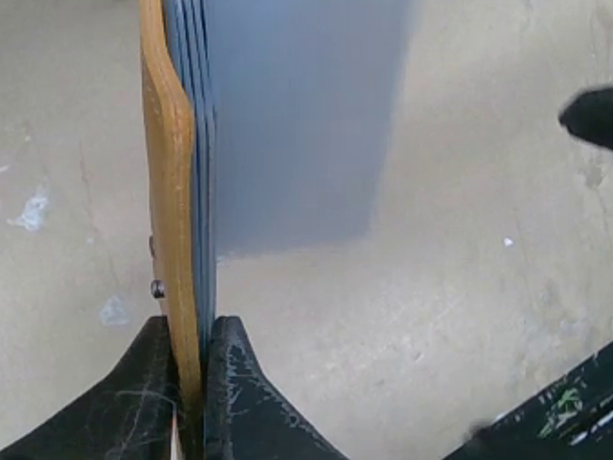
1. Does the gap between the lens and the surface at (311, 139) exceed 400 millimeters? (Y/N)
N
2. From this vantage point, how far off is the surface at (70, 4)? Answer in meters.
~0.378 meters
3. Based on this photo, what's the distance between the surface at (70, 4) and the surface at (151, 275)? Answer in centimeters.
~15.7 centimeters
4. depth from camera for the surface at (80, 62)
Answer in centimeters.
~37.9 centimeters
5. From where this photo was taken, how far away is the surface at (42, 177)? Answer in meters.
~0.371 meters
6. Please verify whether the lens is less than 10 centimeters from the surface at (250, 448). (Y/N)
Y
